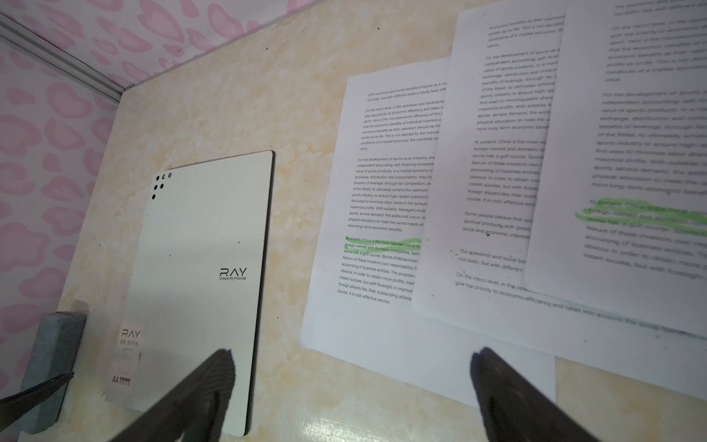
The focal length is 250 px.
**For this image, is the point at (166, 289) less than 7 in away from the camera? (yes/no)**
No

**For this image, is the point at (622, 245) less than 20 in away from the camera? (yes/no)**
Yes

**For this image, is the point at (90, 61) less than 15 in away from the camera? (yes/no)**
No

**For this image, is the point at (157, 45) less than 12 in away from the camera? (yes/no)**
No

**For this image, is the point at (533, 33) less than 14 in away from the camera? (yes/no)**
Yes

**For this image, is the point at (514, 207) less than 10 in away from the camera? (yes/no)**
Yes

